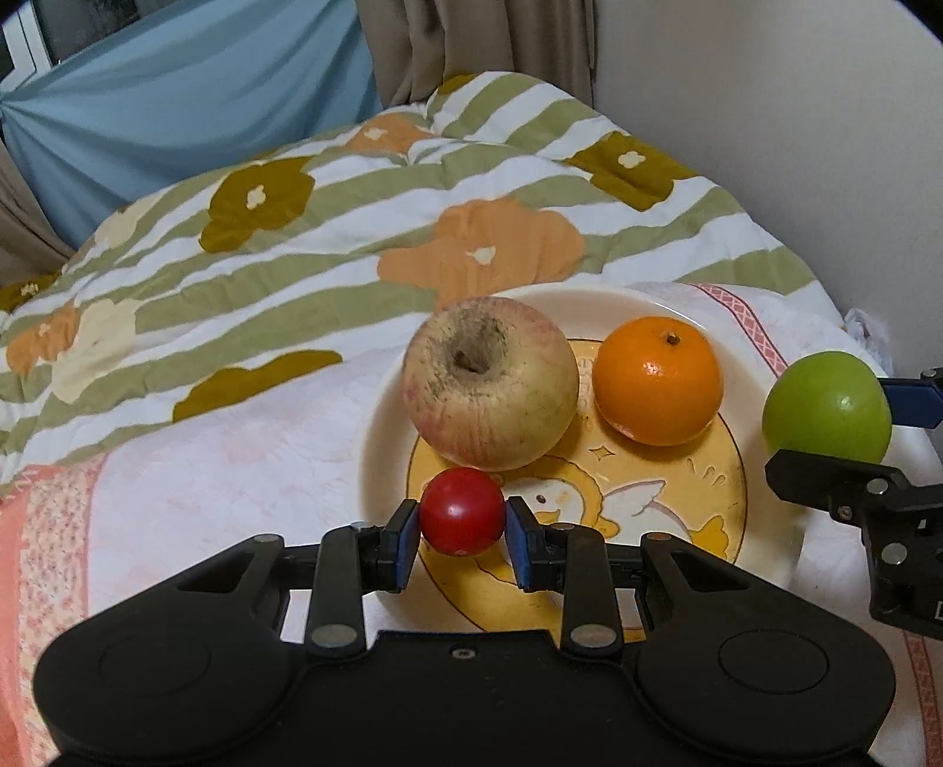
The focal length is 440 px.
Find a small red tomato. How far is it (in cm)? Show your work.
Location: (463, 504)
Opposite edges: (462, 467), (462, 556)
Span in the image = 556 − 467 = 89 px
Physical span ≈ 3.1 cm
Depth = focal length × physical span ÷ span in the image = 440 × 3.1 ÷ 89 = 15.3 cm
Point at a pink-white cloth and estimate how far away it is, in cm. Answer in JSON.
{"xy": [266, 472], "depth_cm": 22.0}
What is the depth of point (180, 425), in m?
0.26
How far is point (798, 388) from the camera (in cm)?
11.8
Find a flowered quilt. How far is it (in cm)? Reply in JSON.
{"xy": [293, 262], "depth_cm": 60.6}
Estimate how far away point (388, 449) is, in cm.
19.5
